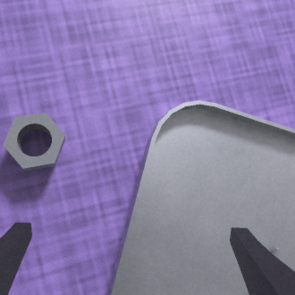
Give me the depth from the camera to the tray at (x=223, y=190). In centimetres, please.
23.7 centimetres from the camera.
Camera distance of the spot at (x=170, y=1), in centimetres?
It's 25.5 centimetres away.
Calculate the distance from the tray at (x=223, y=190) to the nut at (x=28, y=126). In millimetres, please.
They're about 139 millimetres apart.
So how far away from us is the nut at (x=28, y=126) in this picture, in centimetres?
I'd estimate 20.3 centimetres.
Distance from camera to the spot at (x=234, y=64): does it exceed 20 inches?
No.
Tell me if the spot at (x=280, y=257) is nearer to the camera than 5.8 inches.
No.
